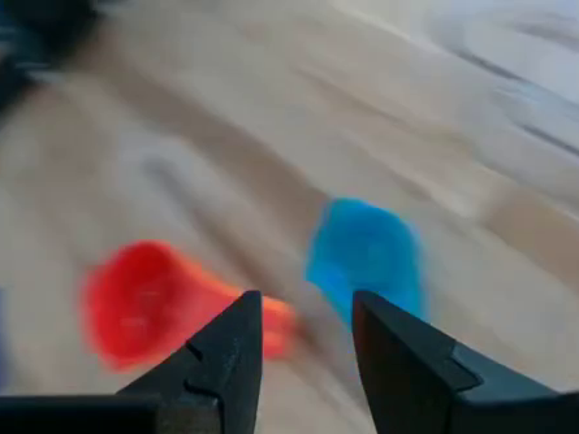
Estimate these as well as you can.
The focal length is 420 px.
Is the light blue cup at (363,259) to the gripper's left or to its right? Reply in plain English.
Right for the light blue cup at (363,259).
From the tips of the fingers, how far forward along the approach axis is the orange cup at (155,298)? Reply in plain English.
I'd say 7.0in.
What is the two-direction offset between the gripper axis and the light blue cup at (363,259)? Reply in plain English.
Go 1.9in to the right and 2.1in down.
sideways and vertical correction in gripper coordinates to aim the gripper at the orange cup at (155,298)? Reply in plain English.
Shift 3.8in to the left and 3.8in down.
